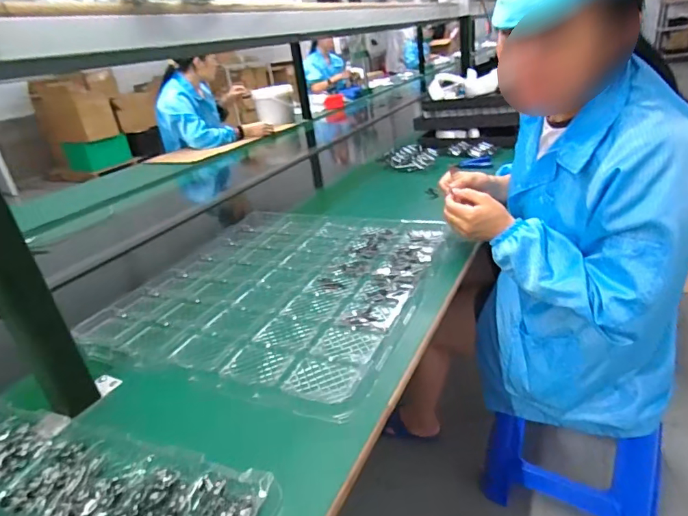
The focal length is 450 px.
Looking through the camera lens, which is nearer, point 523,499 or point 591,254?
point 591,254

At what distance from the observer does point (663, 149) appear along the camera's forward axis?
1.810ft

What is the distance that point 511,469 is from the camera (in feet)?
3.559

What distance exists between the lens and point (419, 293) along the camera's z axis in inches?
26.60

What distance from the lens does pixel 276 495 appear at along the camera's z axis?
40.5 cm

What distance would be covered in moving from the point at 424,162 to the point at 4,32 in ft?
3.219

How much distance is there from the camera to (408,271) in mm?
736

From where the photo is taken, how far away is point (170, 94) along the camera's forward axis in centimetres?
196.3

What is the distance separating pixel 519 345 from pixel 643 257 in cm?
31.1

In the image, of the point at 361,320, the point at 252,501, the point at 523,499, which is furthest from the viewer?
the point at 523,499

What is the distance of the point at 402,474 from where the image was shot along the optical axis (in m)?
1.198

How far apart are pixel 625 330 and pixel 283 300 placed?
0.505 metres

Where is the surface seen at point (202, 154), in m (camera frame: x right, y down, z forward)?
(-0.674, -0.493, 2.131)

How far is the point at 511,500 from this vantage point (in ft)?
3.675

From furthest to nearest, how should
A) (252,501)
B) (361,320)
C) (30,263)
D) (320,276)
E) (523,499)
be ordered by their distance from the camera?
(523,499), (320,276), (361,320), (30,263), (252,501)

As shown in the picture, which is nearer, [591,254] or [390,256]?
[591,254]

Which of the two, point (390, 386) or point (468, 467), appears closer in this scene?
point (390, 386)

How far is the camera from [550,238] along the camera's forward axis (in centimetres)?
70.9

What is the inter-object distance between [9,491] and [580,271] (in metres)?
0.752

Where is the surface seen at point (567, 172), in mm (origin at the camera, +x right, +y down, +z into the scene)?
(331, -127, 656)

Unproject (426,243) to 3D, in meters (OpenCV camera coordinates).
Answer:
(0.153, -0.026, 0.825)

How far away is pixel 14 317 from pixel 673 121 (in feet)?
2.624

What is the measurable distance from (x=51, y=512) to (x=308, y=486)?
0.239 metres
